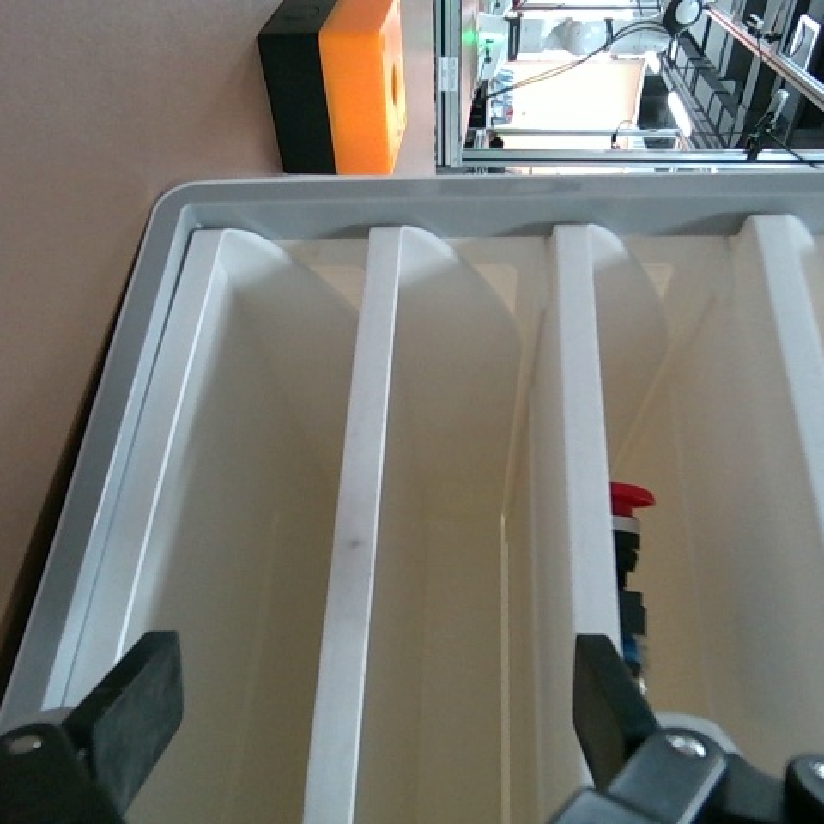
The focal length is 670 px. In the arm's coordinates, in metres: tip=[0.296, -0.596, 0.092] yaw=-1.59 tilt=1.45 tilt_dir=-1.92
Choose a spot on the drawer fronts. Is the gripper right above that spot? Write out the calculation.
Drawer fronts: at (448, 515)
Going straight down, the gripper lands at: (67, 645)
Offset right in the image ~ 0.301 m
Offset up in the image ~ -0.143 m (measured parallel to the ground, though from here the point appears above the landing spot)
Image right, in the arm's axes = (cos(yaw), sin(yaw)) = (cos(-1.59), sin(-1.59)) = (-0.019, -1.000)
Image up, in the arm's axes = (-sin(yaw), cos(yaw)) = (1.000, -0.019)
Move = offset right * image right + offset up * image up = 0.301 * (-0.019, -1.000) + (-0.143) * (1.000, -0.019) = (-0.149, -0.298) m
Target = tip + move = (0.296, -0.596) + (-0.149, -0.298) = (0.147, -0.894) m
Distance to move = sqrt((-0.149)**2 + (-0.298)**2) = 0.333 m
Lined up (within 0.02 m)? 0.333 >= 0.02, so no
